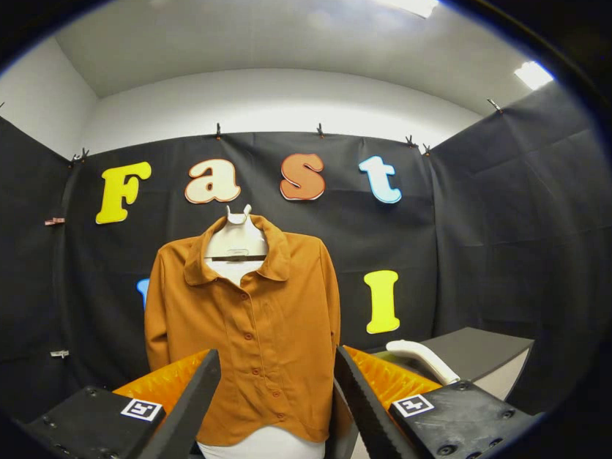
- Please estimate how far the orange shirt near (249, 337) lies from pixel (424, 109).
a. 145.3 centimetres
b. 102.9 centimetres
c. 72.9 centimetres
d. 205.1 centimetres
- d. 205.1 centimetres
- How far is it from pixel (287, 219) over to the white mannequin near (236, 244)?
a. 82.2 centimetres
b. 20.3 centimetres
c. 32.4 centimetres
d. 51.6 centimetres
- d. 51.6 centimetres
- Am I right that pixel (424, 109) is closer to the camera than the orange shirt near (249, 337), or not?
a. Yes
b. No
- b. No
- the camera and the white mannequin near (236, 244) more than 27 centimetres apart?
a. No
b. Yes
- b. Yes
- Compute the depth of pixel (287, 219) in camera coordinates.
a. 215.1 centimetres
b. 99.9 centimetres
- b. 99.9 centimetres
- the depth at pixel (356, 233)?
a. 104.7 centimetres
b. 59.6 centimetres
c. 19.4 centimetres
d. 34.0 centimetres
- a. 104.7 centimetres
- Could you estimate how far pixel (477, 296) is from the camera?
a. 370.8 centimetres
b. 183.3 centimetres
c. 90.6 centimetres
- c. 90.6 centimetres
